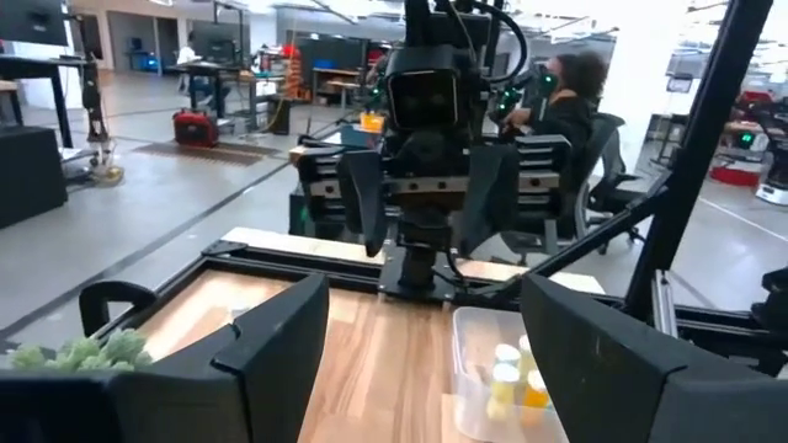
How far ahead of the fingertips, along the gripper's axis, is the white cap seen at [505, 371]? Approx. 252 millimetres.
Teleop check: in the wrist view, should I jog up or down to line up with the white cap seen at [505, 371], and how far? Down 238 millimetres.
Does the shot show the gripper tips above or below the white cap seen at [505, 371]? Above.
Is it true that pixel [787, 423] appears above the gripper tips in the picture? No.
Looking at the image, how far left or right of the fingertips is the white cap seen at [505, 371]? Right 106 millimetres.
